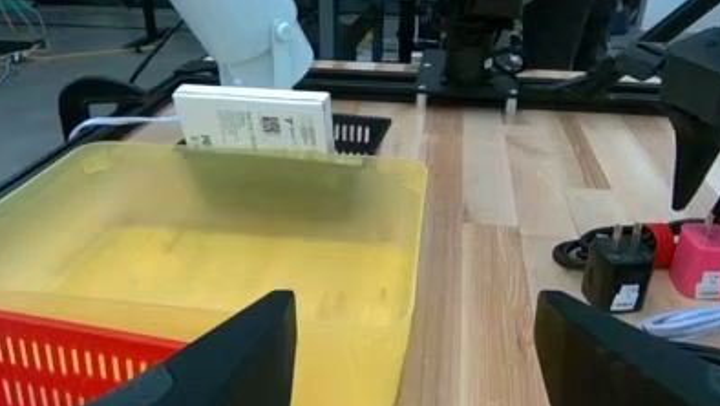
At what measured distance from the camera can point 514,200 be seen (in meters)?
0.506

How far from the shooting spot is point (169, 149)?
17.22 inches

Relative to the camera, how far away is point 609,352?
7.9cm

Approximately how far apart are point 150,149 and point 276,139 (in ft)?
0.307

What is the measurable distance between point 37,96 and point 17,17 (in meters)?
1.609

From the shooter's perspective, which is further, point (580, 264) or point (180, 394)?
point (580, 264)

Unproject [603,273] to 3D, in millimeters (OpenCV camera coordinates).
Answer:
(149, 43, 360)

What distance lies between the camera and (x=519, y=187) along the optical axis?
529 millimetres

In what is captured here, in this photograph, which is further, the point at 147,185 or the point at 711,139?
the point at 147,185

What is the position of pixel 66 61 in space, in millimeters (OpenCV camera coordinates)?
(-2335, -1126, 4742)

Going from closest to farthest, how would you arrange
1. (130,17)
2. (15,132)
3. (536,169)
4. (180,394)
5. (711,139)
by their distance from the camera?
(180,394) → (711,139) → (536,169) → (15,132) → (130,17)

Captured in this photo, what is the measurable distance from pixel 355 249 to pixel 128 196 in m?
0.180

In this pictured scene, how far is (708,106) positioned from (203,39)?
0.467 meters

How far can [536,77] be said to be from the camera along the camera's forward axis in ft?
2.624

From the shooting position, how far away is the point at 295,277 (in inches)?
15.73

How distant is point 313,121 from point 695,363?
0.364 meters

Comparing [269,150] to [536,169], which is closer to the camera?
[269,150]

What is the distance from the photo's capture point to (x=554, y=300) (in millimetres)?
99

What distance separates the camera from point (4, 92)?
4.097 meters

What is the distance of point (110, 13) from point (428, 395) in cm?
597.3

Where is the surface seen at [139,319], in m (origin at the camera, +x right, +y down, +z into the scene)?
(-0.099, 0.052, 0.265)

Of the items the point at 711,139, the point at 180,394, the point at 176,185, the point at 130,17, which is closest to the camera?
the point at 180,394

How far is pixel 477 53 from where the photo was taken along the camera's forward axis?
714 mm
